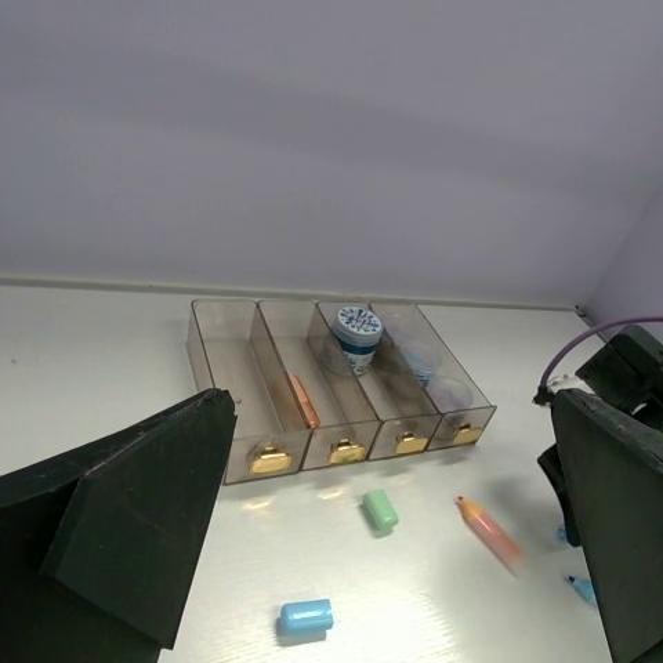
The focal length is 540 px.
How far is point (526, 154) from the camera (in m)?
0.857
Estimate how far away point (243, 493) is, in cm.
52.0
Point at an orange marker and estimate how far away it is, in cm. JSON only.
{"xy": [489, 532], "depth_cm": 56.8}
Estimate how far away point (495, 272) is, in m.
0.998
